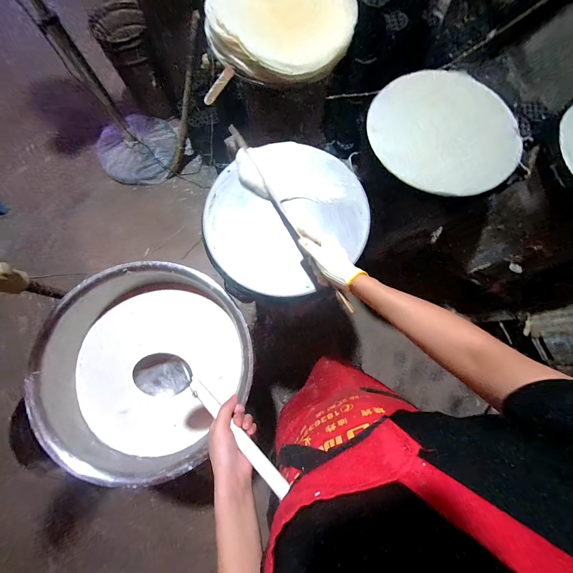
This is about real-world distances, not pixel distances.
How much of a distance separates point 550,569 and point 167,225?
5.464 feet

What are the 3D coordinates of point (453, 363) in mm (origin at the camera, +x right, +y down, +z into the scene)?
(216, 100, 338)

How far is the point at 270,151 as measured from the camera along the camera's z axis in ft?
2.065

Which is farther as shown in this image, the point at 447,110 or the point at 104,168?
the point at 104,168

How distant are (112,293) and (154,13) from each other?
3.751 feet

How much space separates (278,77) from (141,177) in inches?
44.03

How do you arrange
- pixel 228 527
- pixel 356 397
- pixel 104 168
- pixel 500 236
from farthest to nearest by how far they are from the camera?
pixel 104 168, pixel 500 236, pixel 356 397, pixel 228 527

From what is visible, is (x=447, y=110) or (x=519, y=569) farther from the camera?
(x=447, y=110)

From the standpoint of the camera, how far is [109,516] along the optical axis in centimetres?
98.2

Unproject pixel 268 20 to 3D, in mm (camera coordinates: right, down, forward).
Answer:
(-47, -715, 698)

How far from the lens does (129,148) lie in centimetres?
145.5

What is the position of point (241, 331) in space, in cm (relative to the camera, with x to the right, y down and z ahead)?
(-11.5, 11.6, 66.9)

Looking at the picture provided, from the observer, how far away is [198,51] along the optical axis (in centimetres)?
108.6

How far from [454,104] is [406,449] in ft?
2.736

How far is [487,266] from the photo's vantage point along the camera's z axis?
0.983 meters

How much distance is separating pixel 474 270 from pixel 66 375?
1.398m

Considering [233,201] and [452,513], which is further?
[233,201]

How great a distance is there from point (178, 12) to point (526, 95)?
1.794m

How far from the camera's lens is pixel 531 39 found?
1.281 meters

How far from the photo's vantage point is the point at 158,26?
106.2 cm

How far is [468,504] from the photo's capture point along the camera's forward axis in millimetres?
175

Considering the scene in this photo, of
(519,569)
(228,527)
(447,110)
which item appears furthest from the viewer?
(447,110)

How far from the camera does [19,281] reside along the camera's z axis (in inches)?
26.33
